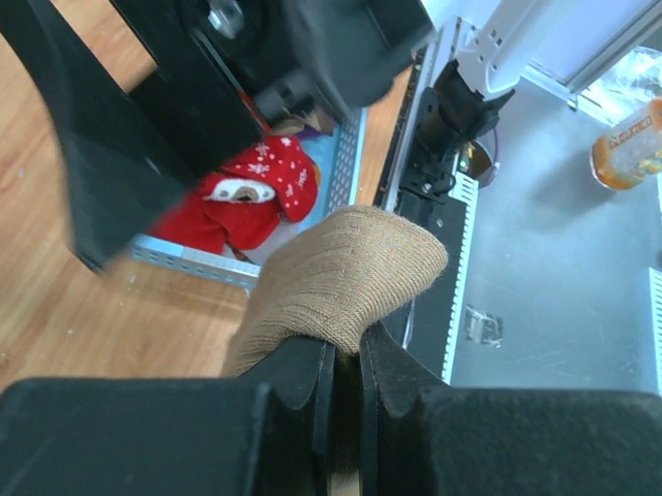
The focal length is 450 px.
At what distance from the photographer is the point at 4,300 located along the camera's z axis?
0.40m

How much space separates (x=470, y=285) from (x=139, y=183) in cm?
48.2

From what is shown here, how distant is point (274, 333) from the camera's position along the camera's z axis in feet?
0.36

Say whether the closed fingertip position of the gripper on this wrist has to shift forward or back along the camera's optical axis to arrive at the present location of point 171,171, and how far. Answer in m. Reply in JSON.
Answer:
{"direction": "forward", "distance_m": 0.041}

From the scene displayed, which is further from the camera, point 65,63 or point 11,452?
point 65,63

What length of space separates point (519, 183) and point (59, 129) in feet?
2.16

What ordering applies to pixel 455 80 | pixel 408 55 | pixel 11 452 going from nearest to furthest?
pixel 11 452, pixel 408 55, pixel 455 80

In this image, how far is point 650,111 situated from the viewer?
2.157ft

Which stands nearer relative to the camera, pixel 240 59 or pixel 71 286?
pixel 240 59

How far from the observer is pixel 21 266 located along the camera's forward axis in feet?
1.36

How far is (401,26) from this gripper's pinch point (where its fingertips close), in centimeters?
9.7

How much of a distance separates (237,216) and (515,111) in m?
0.55

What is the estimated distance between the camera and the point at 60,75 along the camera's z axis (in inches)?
6.36

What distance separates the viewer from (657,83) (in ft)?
2.46

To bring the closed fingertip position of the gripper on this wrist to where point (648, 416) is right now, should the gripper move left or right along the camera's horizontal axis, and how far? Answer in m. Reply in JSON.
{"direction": "right", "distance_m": 0.019}

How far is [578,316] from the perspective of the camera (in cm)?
61.6

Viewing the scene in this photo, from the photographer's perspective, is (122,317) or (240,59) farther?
(122,317)

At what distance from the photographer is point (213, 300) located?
1.510 ft

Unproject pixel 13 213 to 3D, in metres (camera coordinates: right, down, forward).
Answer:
(-0.300, -0.033, 0.430)

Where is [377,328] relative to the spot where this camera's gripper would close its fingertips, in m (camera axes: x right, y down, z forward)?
(0.007, 0.000, -0.036)

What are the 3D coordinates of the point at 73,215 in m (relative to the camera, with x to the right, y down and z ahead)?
(-0.078, -0.010, 0.138)

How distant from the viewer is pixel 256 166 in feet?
1.47

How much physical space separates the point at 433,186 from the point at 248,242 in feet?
0.90

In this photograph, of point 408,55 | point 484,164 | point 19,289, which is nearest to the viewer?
point 408,55

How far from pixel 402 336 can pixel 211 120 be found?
38.1cm

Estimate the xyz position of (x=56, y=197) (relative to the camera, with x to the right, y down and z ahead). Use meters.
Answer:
(-0.271, -0.050, 0.449)

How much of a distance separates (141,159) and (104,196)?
30mm
